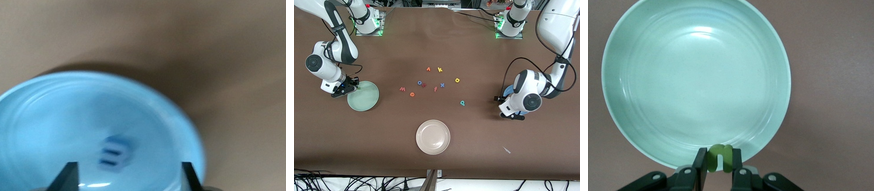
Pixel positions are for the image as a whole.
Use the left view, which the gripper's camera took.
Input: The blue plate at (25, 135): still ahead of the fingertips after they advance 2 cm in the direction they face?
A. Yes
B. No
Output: A
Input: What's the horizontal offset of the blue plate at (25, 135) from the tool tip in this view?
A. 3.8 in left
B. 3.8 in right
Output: A
